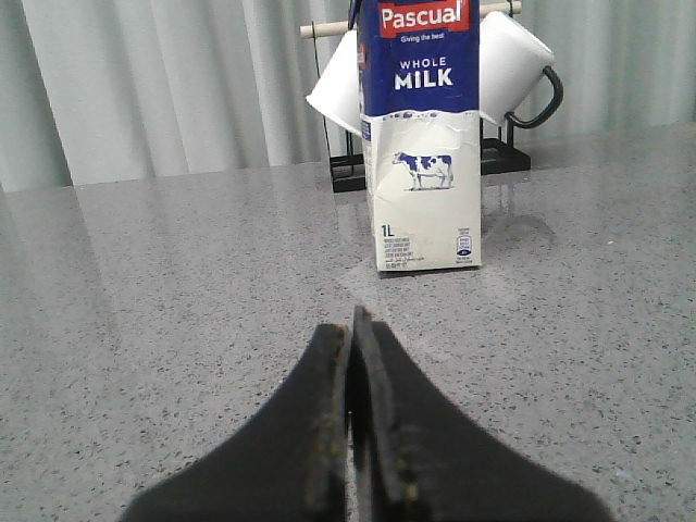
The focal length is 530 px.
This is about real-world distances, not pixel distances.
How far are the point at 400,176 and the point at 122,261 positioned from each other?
270mm

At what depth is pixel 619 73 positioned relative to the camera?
0.766 m

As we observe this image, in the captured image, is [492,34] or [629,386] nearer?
[629,386]

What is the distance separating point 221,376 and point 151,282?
164 millimetres

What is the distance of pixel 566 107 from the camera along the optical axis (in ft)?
2.562

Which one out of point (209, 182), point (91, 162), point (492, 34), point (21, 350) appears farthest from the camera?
point (91, 162)

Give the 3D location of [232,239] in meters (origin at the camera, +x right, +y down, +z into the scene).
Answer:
(-0.108, 0.003, 0.493)

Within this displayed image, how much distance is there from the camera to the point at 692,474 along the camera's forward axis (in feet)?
0.637

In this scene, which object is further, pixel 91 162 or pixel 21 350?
pixel 91 162

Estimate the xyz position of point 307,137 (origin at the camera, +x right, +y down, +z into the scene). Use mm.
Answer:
(-62, -147, 787)

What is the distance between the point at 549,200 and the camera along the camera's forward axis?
500mm

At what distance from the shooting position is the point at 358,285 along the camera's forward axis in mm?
373

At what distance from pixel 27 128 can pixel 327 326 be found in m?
0.822

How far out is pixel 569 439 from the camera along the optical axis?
8.54 inches

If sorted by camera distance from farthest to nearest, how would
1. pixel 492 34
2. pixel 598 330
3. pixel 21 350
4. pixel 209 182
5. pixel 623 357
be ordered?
pixel 209 182 → pixel 492 34 → pixel 21 350 → pixel 598 330 → pixel 623 357

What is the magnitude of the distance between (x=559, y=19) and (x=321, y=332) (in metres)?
0.756

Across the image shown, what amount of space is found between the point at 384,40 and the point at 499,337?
0.187 metres

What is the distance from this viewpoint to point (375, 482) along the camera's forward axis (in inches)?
2.92

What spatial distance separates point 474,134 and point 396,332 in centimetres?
13.5

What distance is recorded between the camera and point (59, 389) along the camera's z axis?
0.293 metres

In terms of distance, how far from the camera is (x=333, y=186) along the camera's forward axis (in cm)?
60.3

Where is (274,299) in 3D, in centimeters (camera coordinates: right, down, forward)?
(-5.1, 4.3, 36.7)

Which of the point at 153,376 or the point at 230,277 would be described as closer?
the point at 153,376
